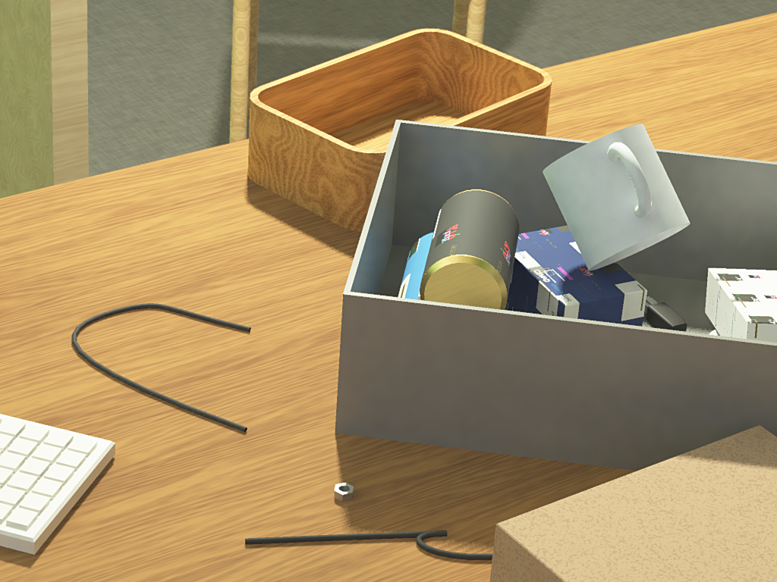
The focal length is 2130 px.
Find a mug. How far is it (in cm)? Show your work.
Pixel: (615, 196)
Edges: (590, 143), (640, 249)
Apparent span = sqrt((640 - 590)^2 + (249 - 143)^2) = 117 px
Real span: about 9.3 cm
Distance = focal length * real span / apparent span = 2130 * 9.3 / 117 = 169.3 cm
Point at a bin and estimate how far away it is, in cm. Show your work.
Pixel: (370, 111)
Edges: (252, 180), (546, 73)
Apparent span = sqrt((546 - 252)^2 + (180 - 73)^2) = 313 px
Real span: about 29.8 cm
Distance = focal length * real span / apparent span = 2130 * 29.8 / 313 = 202.8 cm
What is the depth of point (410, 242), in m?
1.838
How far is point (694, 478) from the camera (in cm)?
146.3
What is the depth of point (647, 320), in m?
1.751
